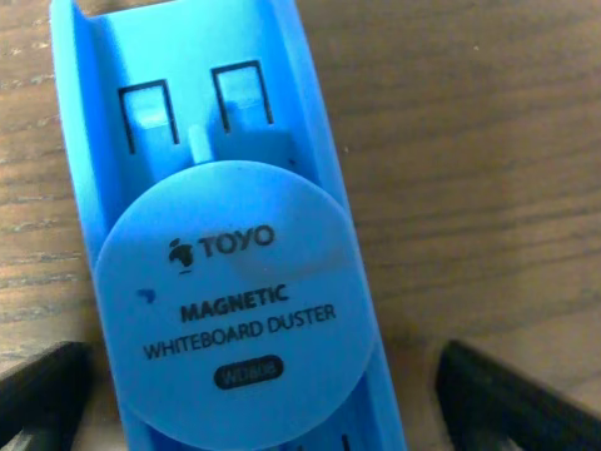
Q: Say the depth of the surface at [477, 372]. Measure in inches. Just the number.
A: 3.1
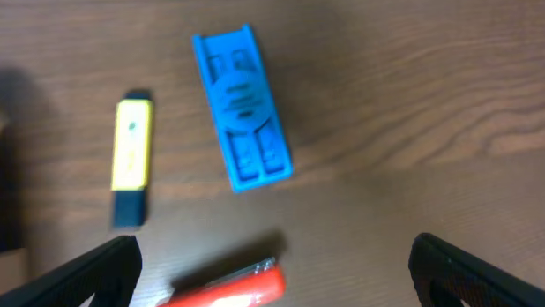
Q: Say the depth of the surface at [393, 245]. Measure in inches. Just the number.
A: 10.5
